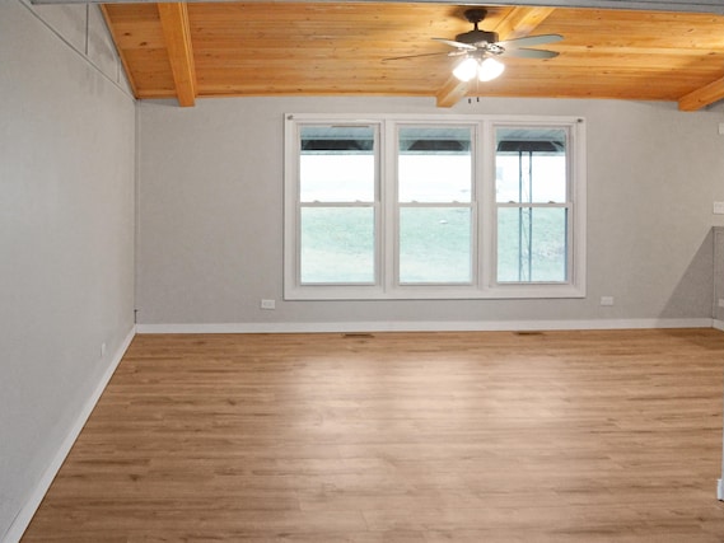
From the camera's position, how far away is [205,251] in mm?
7408

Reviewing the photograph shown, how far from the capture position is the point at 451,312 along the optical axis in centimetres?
764

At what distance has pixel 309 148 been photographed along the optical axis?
754cm

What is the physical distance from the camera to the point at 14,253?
9.41 feet

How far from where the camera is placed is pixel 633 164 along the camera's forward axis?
7717 mm

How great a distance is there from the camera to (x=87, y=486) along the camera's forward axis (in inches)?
128

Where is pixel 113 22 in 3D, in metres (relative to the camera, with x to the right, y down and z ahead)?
(-1.79, -1.80, 5.37)

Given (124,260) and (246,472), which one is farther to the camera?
(124,260)

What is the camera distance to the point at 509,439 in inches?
156

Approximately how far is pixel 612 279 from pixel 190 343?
14.2 ft

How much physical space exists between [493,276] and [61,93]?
4947 mm

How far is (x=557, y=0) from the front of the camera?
2.93 m

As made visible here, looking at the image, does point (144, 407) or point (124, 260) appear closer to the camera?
point (144, 407)

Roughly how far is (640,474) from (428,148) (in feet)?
15.8

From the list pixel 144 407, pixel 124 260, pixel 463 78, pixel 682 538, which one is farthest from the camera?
pixel 124 260

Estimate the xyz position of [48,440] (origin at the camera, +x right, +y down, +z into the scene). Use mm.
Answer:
(-1415, 765, 3364)

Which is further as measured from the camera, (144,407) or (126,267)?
(126,267)

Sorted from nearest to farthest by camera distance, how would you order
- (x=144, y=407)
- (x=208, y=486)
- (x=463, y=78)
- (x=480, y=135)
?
1. (x=208, y=486)
2. (x=144, y=407)
3. (x=463, y=78)
4. (x=480, y=135)

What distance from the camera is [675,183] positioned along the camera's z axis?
777 cm

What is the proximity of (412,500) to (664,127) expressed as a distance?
6.03 meters

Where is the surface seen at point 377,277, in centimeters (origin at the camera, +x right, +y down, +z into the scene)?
(16, 7, 764)

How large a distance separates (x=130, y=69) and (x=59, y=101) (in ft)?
9.40

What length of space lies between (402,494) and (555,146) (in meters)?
5.45
